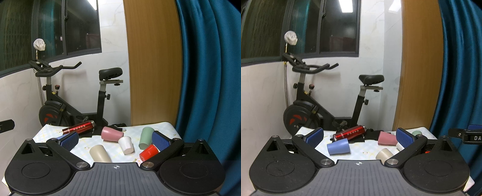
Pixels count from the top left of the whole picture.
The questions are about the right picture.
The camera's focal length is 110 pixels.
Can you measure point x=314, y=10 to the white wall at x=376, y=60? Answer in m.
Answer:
About 1.084 metres apart.
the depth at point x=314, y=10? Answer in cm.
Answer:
Maybe 102.0 centimetres.
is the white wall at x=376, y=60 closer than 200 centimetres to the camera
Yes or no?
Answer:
yes
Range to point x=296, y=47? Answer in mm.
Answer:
That's 1155 millimetres.
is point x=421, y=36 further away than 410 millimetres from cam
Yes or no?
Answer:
yes
